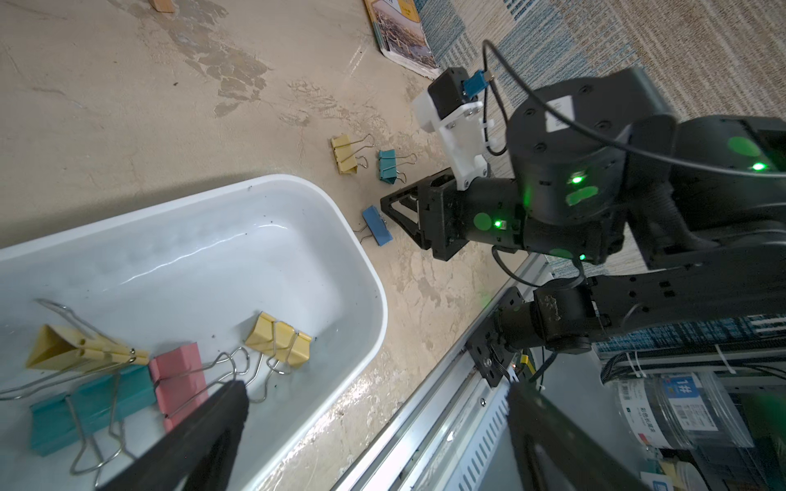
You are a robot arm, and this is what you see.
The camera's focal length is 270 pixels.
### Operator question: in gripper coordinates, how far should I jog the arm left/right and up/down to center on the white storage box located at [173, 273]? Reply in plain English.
To line the gripper up with the white storage box located at [173, 273] in its own frame, it should move 16.0 centimetres to the left and 3.2 centimetres down.

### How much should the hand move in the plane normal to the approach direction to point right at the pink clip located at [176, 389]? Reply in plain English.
The sideways and vertical offset from the gripper's axis to the pink clip located at [176, 389] is 13.6 centimetres to the left and 8.0 centimetres down.

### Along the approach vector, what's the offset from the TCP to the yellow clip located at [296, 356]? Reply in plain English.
In the gripper's forward direction, the gap from the tips to the yellow clip located at [296, 356] measures 10.1 centimetres.

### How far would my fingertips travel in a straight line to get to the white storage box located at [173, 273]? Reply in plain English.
The gap from the gripper tips to the white storage box located at [173, 273] is around 20.1 centimetres.

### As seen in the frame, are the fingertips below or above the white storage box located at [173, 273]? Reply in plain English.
The fingertips appear below the white storage box located at [173, 273] in the frame.

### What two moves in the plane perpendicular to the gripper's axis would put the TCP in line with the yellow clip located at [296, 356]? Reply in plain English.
In the gripper's frame, pointing the fingers straight at the yellow clip located at [296, 356] calls for a shift of 7.0 centimetres to the left and 9.9 centimetres down.

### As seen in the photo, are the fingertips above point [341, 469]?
Yes.

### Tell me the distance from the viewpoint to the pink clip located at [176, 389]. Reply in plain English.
From the viewpoint of this photo, the pink clip located at [176, 389] is 18.4 centimetres away.

